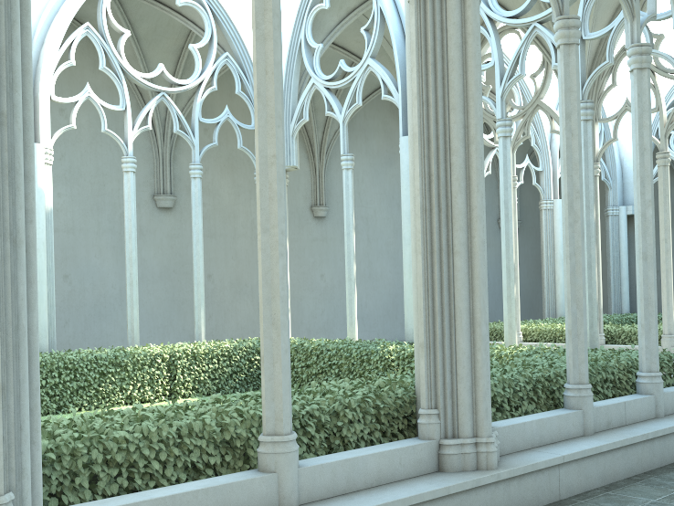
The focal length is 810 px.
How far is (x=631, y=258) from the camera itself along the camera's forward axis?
948 inches

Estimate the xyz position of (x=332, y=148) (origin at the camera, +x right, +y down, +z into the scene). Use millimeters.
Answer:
(-108, -2840, 22210)

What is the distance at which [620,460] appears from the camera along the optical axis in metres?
6.81

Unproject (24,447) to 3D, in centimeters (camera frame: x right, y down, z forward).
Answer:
(-147, 91, 380)

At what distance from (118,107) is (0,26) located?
1017cm

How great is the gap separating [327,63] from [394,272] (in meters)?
6.43

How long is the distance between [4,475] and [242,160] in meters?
17.0

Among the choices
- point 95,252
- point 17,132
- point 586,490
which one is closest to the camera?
point 17,132

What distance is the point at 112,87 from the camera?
1810cm

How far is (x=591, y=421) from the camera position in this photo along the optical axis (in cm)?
702

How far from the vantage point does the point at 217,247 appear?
1960cm

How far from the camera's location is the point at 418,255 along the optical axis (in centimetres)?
589

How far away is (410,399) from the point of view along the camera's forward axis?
20.4 ft

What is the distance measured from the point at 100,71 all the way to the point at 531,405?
45.3 feet

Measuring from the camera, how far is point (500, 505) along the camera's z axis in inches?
225

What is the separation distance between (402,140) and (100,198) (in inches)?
318

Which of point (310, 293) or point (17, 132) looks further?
point (310, 293)

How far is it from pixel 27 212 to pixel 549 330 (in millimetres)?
14006

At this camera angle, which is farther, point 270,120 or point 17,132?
point 270,120

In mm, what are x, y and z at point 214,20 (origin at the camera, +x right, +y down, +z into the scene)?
(-2297, -4346, 15439)

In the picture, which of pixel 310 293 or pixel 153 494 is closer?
pixel 153 494

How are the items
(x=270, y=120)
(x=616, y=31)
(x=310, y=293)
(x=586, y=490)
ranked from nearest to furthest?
(x=270, y=120) → (x=586, y=490) → (x=616, y=31) → (x=310, y=293)

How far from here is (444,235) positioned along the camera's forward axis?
5885 mm
